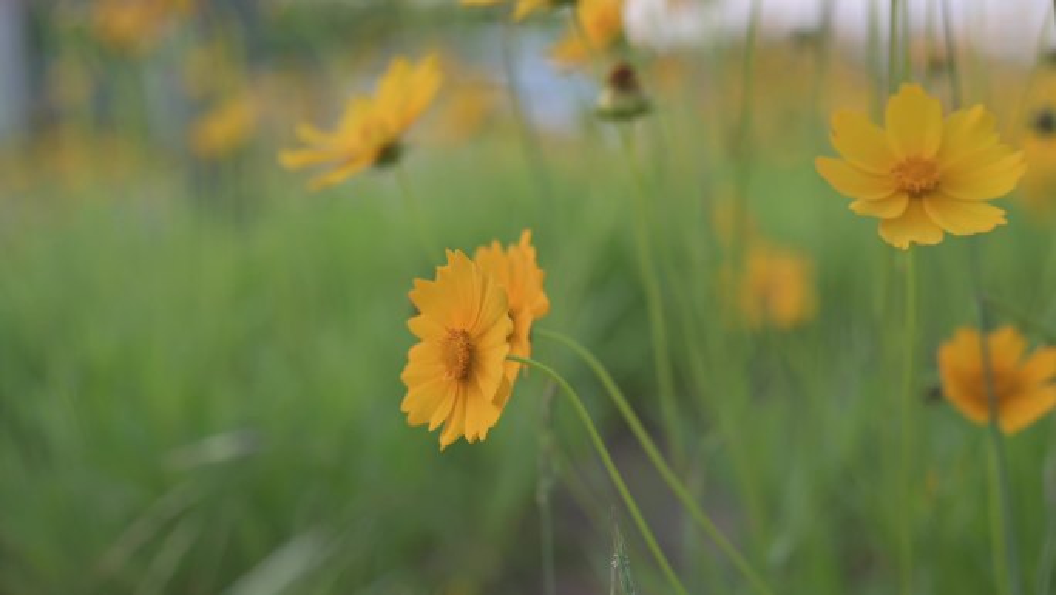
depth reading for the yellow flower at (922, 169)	422 mm
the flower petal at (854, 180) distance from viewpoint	420 mm
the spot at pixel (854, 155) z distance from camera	424 mm
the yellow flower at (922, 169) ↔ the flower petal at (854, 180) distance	17 mm
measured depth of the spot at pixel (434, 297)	404 mm
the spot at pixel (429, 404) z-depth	419 mm
